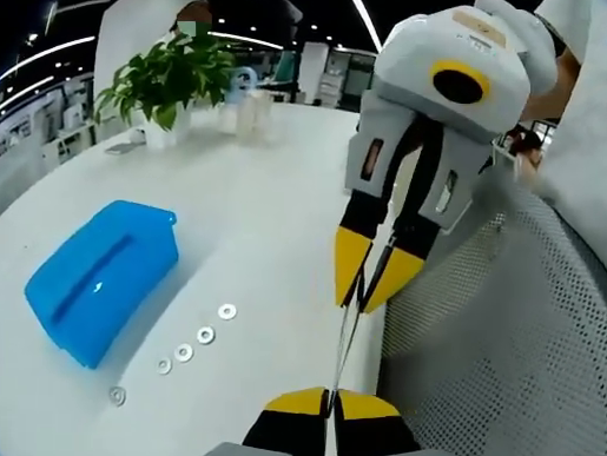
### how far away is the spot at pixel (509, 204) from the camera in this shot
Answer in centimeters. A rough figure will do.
17 centimeters

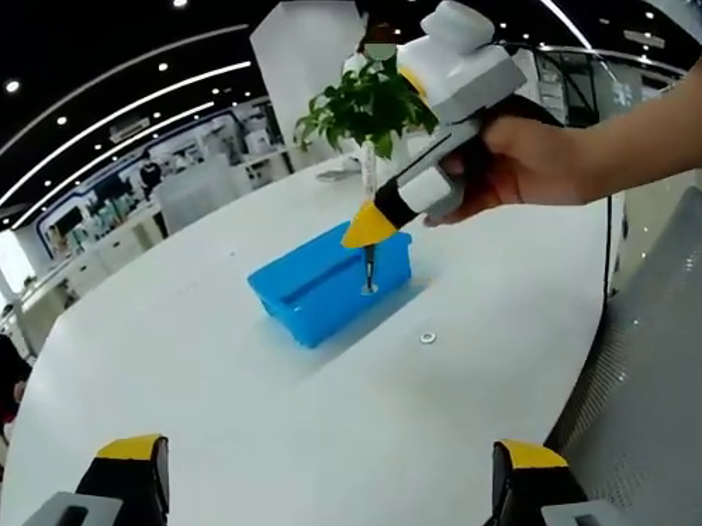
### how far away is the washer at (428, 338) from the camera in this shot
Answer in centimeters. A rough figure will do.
27 centimeters

